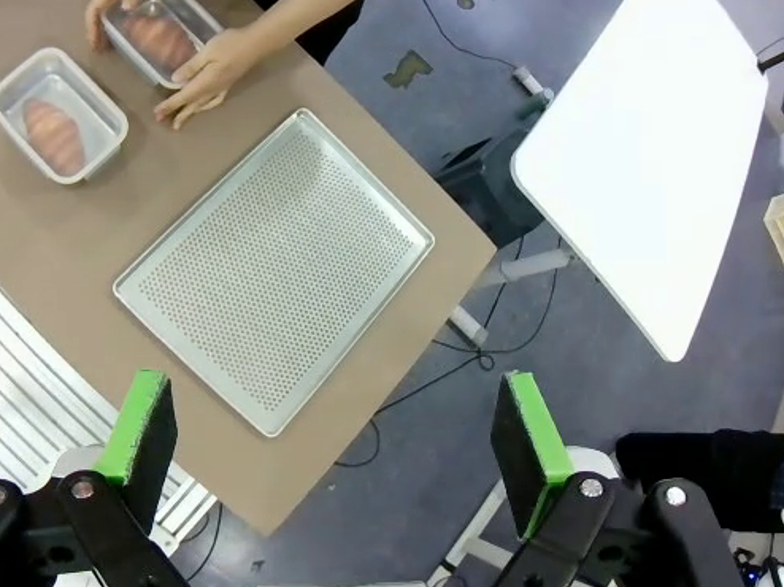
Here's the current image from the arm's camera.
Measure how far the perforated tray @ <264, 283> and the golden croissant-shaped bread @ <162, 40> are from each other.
Roughly 0.390 m
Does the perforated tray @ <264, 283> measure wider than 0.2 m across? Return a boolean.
True
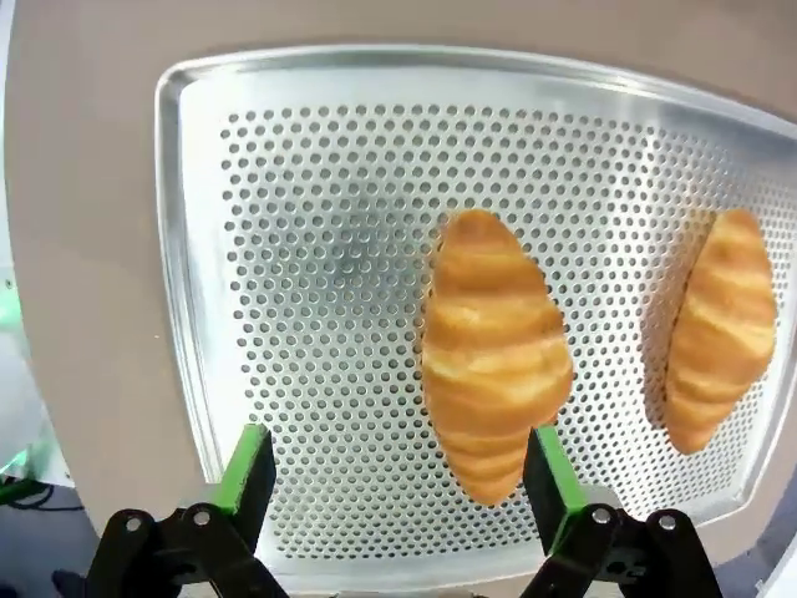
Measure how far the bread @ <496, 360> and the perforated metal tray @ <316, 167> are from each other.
Roughly 0.112 m
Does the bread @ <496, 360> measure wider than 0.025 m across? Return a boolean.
True
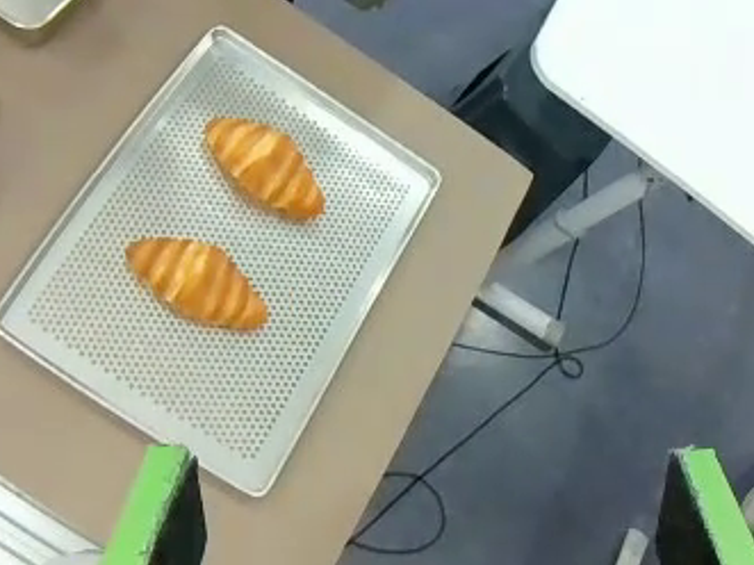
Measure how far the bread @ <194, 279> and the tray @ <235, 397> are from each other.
Roughly 0.122 m
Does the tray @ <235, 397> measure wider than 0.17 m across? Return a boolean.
True
